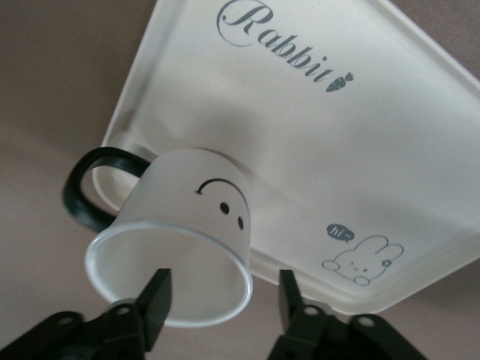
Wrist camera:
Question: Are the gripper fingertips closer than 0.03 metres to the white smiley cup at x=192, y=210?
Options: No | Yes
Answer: No

